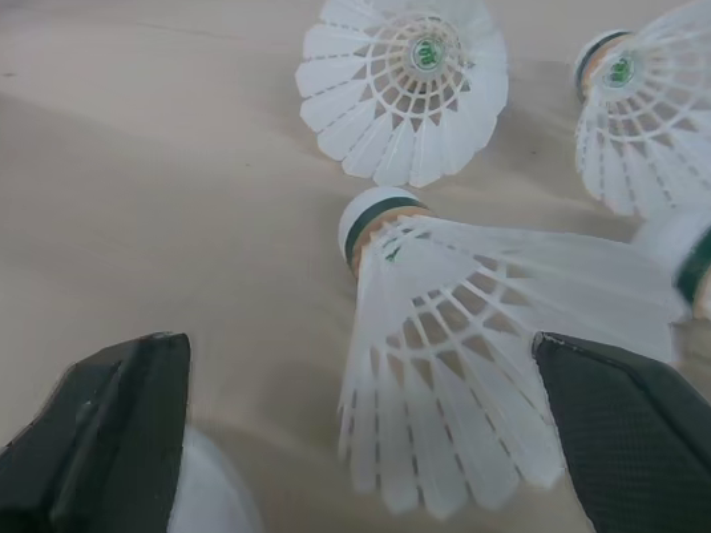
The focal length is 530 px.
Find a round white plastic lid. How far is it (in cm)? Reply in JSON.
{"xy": [376, 194], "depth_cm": 15.2}
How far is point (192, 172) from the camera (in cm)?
18.6
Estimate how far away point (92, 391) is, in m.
0.069
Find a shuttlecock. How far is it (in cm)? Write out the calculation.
Location: (403, 75)
Endpoints: (298, 83), (507, 83)
Size in the image = 507 - 298 = 209 px
Real size: about 7.0 cm
Depth = focal length * real size / size in the image = 530 * 7.0 / 209 = 17.8 cm
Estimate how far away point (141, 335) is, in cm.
13.9
